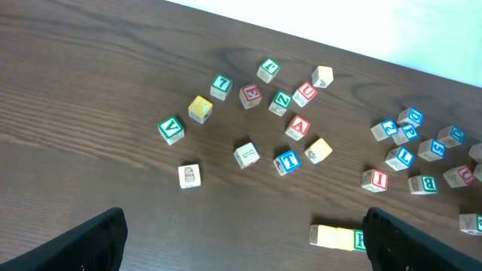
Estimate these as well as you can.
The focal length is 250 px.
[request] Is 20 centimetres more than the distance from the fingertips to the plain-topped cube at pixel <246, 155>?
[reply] No
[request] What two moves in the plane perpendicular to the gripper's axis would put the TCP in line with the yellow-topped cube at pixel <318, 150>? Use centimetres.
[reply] 13.1 centimetres to the right, 13.7 centimetres down
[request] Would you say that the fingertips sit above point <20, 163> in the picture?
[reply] No
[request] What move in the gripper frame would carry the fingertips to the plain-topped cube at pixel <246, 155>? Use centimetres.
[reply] 0.6 centimetres to the right, 13.0 centimetres down, 27.0 centimetres forward
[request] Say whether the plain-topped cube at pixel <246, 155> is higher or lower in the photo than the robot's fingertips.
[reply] Higher
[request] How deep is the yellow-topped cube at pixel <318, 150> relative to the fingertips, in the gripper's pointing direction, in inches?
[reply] Roughly 11.7 inches
